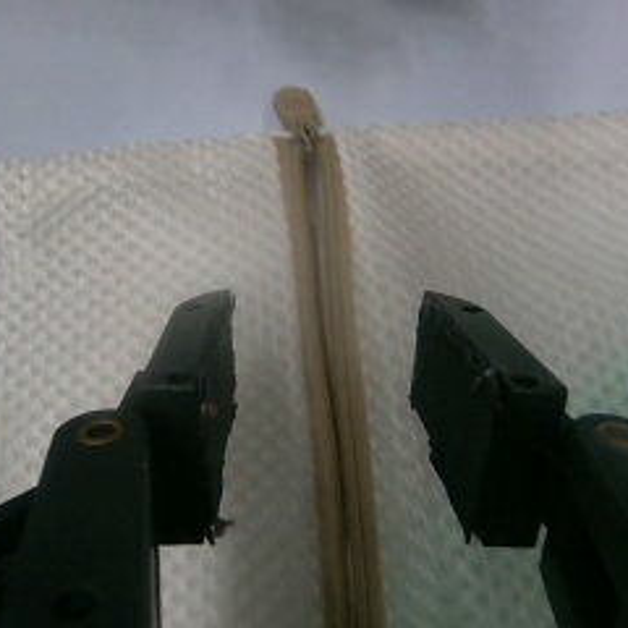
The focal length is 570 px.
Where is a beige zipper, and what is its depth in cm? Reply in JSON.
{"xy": [304, 153], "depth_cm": 14.7}
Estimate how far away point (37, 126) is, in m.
0.16
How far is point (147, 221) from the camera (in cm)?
14.3
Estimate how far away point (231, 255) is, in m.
0.14
